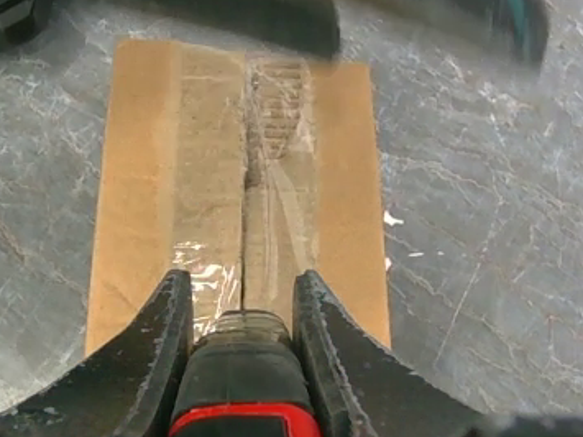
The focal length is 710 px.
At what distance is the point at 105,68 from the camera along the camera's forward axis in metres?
0.38

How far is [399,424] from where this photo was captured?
74 mm

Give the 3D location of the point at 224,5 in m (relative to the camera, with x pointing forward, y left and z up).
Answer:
(0.203, 0.020, 0.062)

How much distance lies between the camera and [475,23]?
0.474ft

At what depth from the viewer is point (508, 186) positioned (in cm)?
39.7

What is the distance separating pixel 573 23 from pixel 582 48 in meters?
0.02

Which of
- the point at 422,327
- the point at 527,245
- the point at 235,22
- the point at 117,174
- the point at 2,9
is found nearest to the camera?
the point at 235,22

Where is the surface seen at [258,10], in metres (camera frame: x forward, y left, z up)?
(0.209, 0.010, 0.062)

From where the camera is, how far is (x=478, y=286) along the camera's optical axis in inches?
14.67

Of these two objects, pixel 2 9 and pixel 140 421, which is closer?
pixel 140 421

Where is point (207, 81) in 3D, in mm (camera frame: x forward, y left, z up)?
(253, 30, 49)

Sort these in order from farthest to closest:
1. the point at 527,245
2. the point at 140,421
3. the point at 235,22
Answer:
the point at 527,245 → the point at 235,22 → the point at 140,421

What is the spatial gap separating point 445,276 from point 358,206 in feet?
0.47

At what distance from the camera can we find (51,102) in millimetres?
370

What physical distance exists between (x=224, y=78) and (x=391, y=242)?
15.4 centimetres

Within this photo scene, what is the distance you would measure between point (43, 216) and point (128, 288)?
14.1 cm

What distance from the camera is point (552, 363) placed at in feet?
1.20

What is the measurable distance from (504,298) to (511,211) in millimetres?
50

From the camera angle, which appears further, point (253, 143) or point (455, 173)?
point (455, 173)

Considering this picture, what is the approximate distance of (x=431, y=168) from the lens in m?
0.39

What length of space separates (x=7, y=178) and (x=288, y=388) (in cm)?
29.7

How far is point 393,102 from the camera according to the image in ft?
1.33

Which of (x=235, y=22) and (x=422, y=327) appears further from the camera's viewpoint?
(x=422, y=327)
